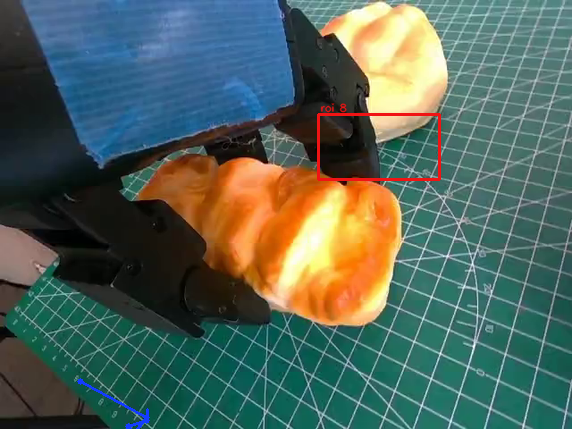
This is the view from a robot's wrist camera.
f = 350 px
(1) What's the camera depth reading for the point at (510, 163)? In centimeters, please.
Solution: 16.2 cm
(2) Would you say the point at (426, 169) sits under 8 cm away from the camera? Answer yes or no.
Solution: no
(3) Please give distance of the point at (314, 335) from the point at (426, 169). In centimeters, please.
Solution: 9.6 cm
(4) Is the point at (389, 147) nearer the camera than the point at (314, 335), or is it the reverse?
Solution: the point at (314, 335)
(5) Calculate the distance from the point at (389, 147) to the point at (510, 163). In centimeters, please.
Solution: 5.6 cm
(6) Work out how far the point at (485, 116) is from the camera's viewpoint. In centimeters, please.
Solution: 18.0 cm
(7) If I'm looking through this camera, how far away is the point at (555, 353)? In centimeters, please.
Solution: 11.9 cm
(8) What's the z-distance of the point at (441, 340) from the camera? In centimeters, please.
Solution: 13.0 cm
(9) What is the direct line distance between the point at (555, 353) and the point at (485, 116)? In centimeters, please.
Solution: 11.7 cm
